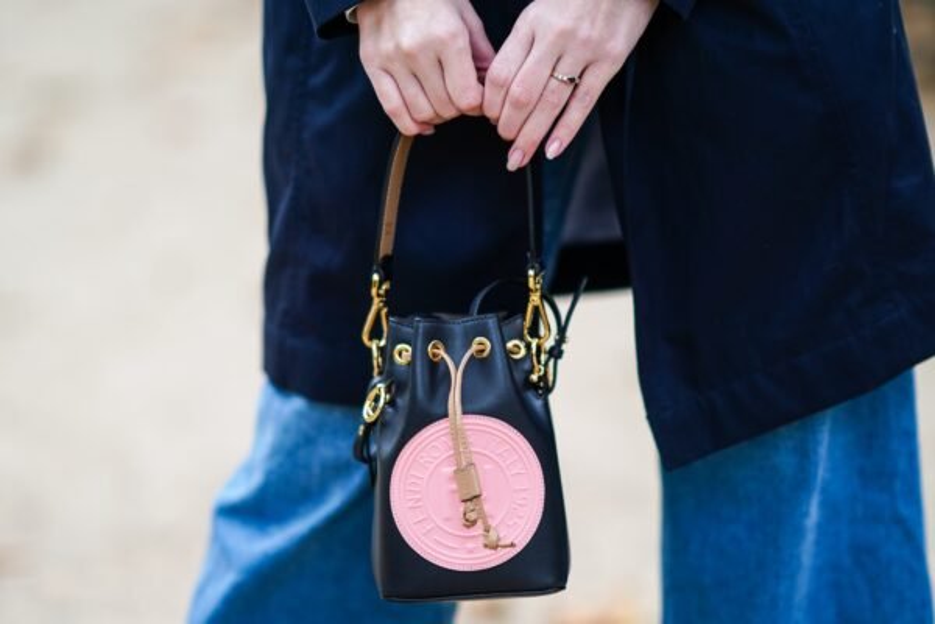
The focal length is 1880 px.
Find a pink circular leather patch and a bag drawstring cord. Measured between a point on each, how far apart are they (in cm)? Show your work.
Pink circular leather patch: at (440, 493), depth: about 114.9 cm
Bag drawstring cord: at (463, 445), depth: about 113.3 cm
Offset in the image plane: about 3.4 cm
Depth offset = 114.9 - 113.3 = 1.6 cm
Distance = sqrt(offset in the image plane^2 + depth offset^2) = sqrt(3.4^2 + 1.6^2) = 3.8 cm
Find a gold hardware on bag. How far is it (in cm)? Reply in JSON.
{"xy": [536, 326], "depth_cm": 119.0}
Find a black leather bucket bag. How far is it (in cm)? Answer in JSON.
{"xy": [463, 437], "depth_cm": 113.3}
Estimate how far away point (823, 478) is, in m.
1.223
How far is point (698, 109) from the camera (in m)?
1.157
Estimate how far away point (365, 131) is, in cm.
119.5
